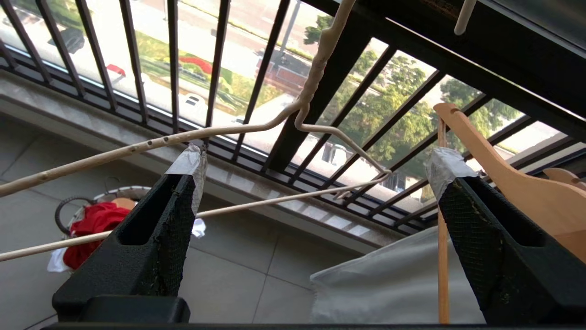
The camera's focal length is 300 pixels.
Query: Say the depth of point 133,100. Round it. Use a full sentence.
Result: Seen from the camera, point 133,100 lies at a depth of 1.19 m.
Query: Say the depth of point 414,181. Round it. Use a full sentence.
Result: Seen from the camera, point 414,181 lies at a depth of 1.10 m.
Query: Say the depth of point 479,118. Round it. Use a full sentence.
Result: Seen from the camera, point 479,118 lies at a depth of 0.77 m.
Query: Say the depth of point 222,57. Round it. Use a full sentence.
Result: Seen from the camera, point 222,57 lies at a depth of 0.86 m.
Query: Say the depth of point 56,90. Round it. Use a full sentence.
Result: Seen from the camera, point 56,90 lies at a depth of 1.16 m.
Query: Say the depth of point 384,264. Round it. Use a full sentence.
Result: Seen from the camera, point 384,264 lies at a depth of 0.69 m.
